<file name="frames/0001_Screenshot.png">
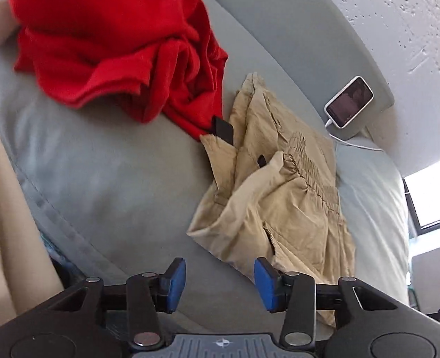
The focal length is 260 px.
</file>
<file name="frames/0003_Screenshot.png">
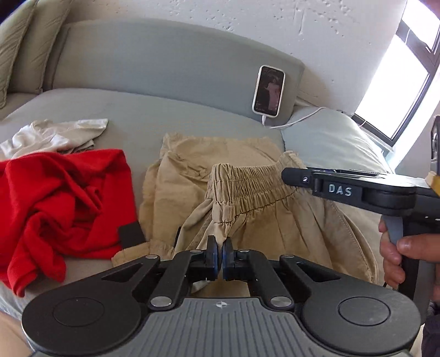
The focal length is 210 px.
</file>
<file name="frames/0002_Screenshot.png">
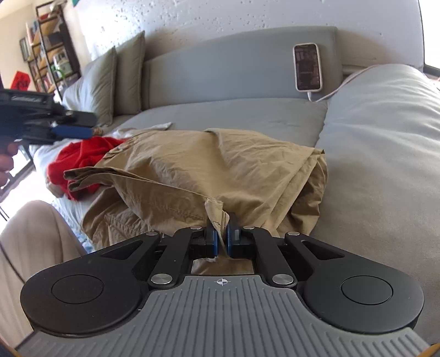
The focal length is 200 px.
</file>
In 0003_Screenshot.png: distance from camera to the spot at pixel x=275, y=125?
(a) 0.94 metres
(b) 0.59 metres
b
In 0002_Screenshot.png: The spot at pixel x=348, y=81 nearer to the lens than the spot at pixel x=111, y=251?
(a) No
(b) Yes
a
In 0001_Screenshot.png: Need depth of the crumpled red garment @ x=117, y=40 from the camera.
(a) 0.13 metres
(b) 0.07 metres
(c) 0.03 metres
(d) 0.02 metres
a
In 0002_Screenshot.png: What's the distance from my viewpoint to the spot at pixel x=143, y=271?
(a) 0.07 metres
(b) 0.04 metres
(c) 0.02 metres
a
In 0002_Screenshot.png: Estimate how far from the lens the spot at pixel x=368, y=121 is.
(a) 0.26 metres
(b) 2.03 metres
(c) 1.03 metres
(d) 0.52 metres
a
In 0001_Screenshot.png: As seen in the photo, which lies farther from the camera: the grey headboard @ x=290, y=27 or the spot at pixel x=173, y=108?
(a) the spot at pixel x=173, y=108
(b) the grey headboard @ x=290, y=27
b
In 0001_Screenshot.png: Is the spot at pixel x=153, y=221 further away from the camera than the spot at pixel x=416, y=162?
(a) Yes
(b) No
b
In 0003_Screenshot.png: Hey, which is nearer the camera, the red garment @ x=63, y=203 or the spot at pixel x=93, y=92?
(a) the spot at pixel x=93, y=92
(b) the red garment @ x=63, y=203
b
